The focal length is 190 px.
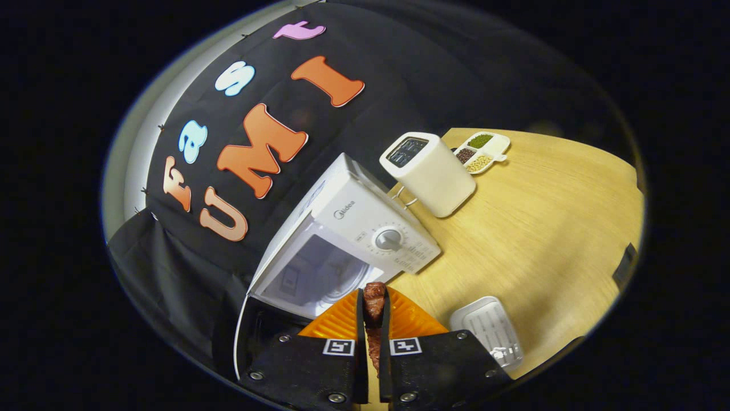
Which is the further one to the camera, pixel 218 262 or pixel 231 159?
pixel 218 262

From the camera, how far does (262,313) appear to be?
0.299 meters

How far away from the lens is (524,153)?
0.943ft

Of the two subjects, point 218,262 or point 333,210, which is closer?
point 333,210

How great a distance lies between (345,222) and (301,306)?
1.179 feet

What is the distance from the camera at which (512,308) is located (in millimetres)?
163

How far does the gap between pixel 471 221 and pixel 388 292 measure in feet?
0.908

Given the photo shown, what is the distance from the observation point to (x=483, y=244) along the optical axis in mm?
275

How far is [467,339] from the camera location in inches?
2.18

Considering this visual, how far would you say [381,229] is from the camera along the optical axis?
0.260m

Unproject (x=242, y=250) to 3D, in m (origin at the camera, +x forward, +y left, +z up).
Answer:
(0.814, 0.692, -0.228)

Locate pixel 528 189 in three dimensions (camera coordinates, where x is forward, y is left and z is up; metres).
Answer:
(0.249, -0.289, 0.051)

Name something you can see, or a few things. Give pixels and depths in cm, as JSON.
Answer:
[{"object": "microwave", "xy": [348, 240], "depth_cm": 26.3}]

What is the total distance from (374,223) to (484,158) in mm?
332

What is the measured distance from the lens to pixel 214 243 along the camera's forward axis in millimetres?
752

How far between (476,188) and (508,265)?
0.215m

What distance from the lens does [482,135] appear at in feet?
1.386

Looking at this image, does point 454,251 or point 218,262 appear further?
point 218,262
